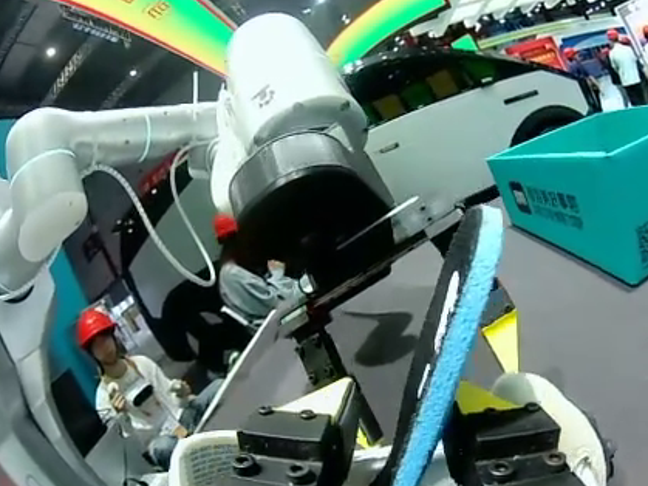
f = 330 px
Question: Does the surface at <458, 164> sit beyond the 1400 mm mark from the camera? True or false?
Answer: True.

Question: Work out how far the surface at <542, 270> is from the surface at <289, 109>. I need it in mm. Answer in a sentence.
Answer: In the real scene, the surface at <542, 270> and the surface at <289, 109> are separated by 364 mm, point to point.

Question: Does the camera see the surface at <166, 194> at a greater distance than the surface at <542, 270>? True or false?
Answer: True.

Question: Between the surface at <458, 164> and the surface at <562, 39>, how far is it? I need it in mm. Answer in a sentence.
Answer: From the surface at <562, 39> to the surface at <458, 164> it is 5879 mm.

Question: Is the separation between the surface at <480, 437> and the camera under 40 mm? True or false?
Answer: False.

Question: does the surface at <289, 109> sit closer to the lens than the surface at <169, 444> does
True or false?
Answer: True.

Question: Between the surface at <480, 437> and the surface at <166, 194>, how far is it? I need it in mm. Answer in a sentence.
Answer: Measured point to point, the surface at <166, 194> and the surface at <480, 437> are 3285 mm apart.

